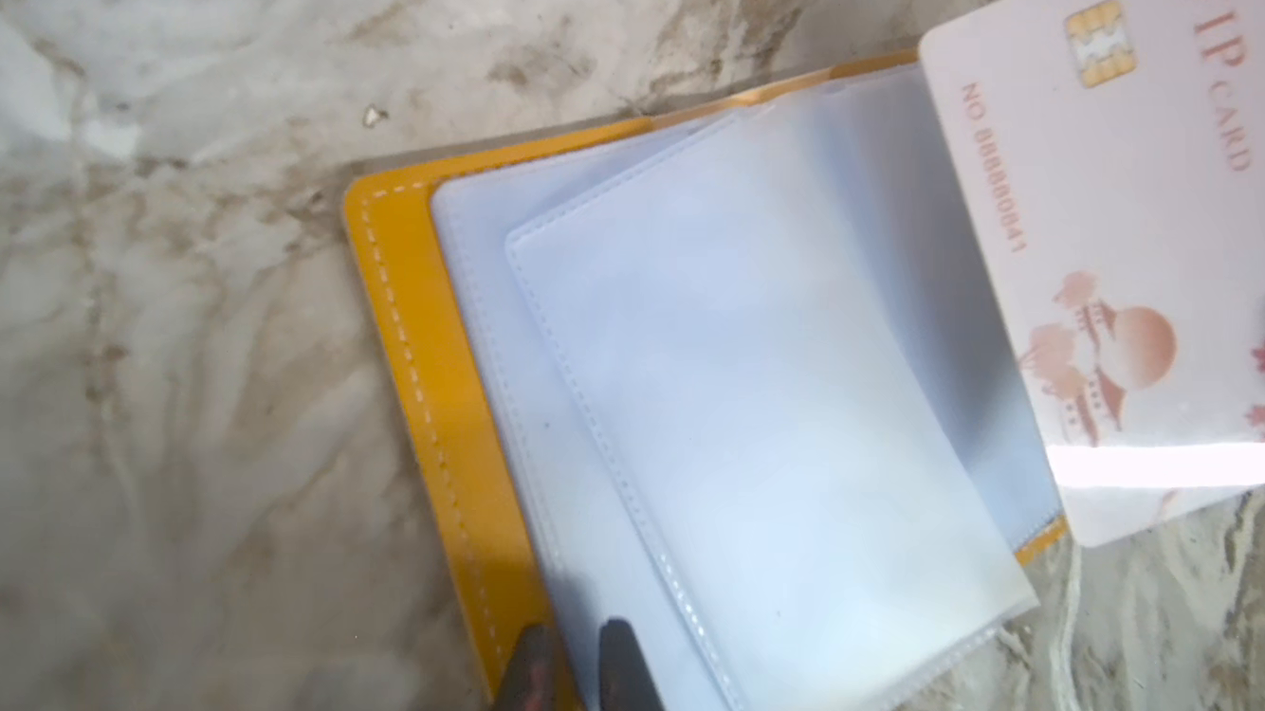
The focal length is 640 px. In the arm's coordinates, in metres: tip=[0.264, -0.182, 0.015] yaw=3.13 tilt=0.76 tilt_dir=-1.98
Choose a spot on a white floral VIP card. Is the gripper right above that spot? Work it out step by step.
White floral VIP card: at (1120, 92)
Going straight down, the gripper lands at: (549, 657)
Offset right in the picture ~ 0.081 m
Offset up in the picture ~ 0.083 m
Picture right, in the arm's axes = (cos(yaw), sin(yaw)) = (cos(3.13), sin(3.13)) = (-1.000, 0.012)
Picture up, in the arm's axes = (-sin(yaw), cos(yaw)) = (-0.012, -1.000)
Move = offset right * picture right + offset up * picture up = 0.081 * (-1.000, 0.012) + 0.083 * (-0.012, -1.000) = (-0.082, -0.082) m
New position = tip + move = (0.264, -0.182) + (-0.082, -0.082) = (0.182, -0.264) m
Length of the move = sqrt((-0.082)**2 + (-0.082)**2) = 0.116 m
Lined up (within 0.02 m)? 0.116 >= 0.02, so no
